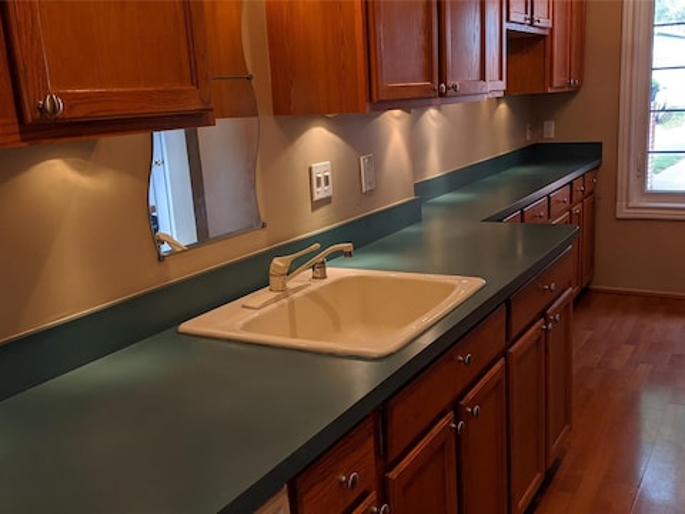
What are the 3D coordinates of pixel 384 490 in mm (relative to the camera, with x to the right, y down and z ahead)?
(84, 463, 1397)

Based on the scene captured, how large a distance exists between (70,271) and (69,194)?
0.15 metres

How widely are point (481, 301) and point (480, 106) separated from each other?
248 cm

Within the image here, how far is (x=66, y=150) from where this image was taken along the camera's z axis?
1421 mm

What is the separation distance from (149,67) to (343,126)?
119cm

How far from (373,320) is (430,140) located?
5.10 feet

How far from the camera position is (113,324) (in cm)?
153

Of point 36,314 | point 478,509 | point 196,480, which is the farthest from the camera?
point 478,509

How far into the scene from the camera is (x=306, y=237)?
2.16 m

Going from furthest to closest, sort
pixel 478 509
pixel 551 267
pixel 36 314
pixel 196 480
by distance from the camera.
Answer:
1. pixel 551 267
2. pixel 478 509
3. pixel 36 314
4. pixel 196 480

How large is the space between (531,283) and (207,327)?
99 centimetres

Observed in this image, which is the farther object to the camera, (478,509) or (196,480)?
(478,509)

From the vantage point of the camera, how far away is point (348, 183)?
2389 mm

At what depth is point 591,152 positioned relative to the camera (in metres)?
4.75

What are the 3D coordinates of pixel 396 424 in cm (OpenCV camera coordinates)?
(11, 33, 140)

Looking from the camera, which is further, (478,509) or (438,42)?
(438,42)

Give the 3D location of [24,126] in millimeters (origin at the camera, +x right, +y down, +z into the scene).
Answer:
(-447, -184, 1008)

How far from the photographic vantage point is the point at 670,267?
4630 mm

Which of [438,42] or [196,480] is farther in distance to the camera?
[438,42]

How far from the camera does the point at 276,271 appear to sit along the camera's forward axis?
1.87 metres

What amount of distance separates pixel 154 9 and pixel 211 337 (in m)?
0.71

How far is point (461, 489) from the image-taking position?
1.73 m

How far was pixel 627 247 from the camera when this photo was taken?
4744 millimetres
